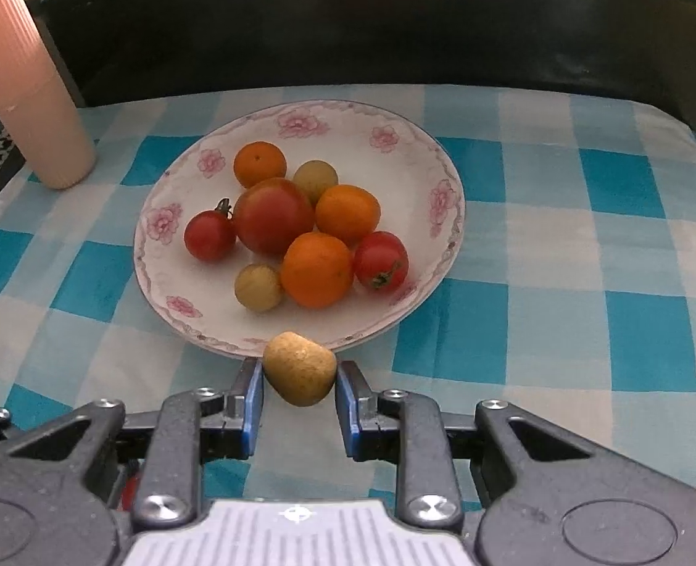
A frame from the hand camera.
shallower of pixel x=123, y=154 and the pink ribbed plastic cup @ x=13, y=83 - the pink ribbed plastic cup @ x=13, y=83
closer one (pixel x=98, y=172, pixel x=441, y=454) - pixel x=441, y=454
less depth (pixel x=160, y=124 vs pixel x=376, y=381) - pixel x=376, y=381
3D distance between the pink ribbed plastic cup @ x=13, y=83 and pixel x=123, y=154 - 11.8 cm
